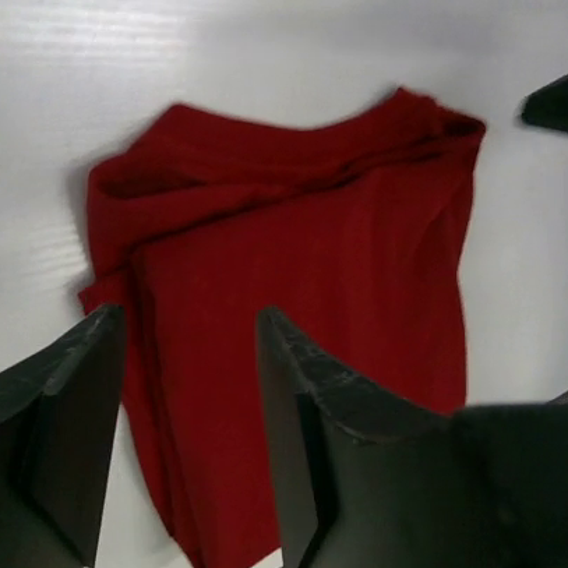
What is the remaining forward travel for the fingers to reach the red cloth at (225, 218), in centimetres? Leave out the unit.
9.8
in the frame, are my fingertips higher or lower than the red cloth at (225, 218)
lower
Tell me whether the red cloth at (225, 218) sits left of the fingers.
no
